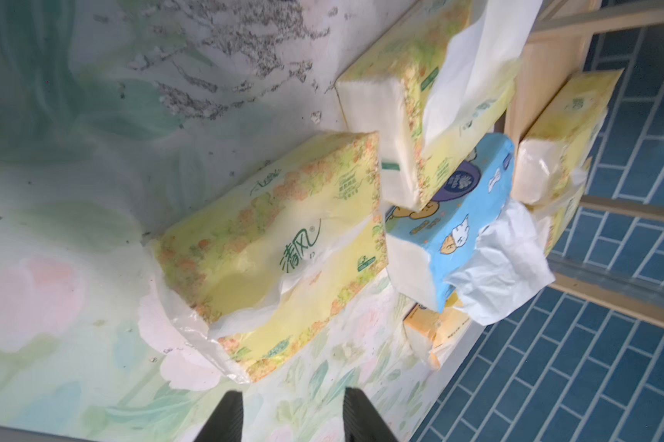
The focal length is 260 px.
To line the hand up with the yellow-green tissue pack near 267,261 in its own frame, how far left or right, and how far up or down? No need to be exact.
1 centimetre left, 3 centimetres up.
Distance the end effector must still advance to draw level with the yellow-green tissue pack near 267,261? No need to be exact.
About 4 centimetres.
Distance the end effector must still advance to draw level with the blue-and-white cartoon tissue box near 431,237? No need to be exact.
About 12 centimetres.
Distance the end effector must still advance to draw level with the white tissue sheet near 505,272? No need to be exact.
About 14 centimetres.
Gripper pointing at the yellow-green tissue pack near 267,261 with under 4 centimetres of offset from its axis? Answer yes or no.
Yes.
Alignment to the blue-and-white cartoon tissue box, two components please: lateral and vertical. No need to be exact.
11 centimetres right, 0 centimetres up.
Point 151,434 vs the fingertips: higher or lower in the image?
In the image, point 151,434 appears lower than the fingertips.
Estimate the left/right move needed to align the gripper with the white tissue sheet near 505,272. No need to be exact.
20 centimetres right.
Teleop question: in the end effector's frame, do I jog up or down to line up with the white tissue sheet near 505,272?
It's down.
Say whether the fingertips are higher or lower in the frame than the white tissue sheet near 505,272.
In the frame, the fingertips appear lower than the white tissue sheet near 505,272.
